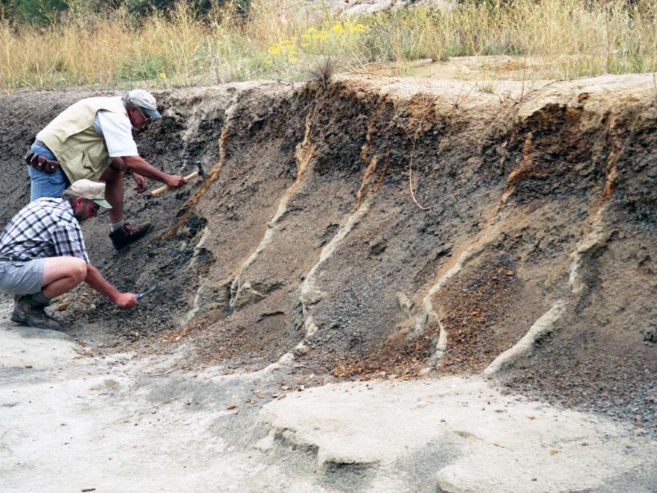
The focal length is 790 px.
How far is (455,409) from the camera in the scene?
382cm

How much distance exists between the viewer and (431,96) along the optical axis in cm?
567

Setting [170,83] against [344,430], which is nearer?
[344,430]

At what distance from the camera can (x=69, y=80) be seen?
10.4 m

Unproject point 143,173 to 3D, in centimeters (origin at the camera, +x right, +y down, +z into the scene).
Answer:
(-160, -63, 687)

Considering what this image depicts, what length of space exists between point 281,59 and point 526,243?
428 cm

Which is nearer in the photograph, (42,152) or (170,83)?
(42,152)

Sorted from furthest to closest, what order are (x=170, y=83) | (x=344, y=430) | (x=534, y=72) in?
(x=170, y=83) → (x=534, y=72) → (x=344, y=430)

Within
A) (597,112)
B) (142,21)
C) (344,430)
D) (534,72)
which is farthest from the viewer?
(142,21)

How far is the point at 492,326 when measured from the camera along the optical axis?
14.7 ft

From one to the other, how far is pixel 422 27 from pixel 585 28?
1966mm

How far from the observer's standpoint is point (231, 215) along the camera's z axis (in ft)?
22.5

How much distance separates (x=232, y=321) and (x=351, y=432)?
89.9 inches

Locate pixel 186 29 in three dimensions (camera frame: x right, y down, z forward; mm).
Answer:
(-1747, -2667, 9743)

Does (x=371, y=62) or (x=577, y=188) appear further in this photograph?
(x=371, y=62)

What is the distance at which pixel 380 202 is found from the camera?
225 inches

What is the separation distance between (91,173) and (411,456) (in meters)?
4.55

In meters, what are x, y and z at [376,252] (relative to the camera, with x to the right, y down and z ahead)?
(0.34, 0.04, 5.49)

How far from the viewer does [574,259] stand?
438cm

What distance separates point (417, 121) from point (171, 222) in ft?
9.04

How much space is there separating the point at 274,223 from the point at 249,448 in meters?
2.62

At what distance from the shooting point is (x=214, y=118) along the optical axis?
300 inches

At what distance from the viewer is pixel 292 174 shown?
6.66 m
